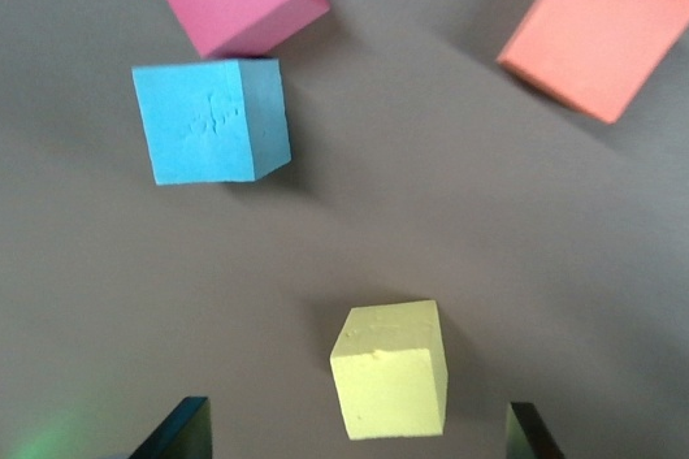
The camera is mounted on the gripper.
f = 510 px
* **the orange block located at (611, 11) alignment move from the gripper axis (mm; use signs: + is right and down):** 108, -157
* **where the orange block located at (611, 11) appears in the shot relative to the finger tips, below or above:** above
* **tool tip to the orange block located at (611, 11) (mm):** 203
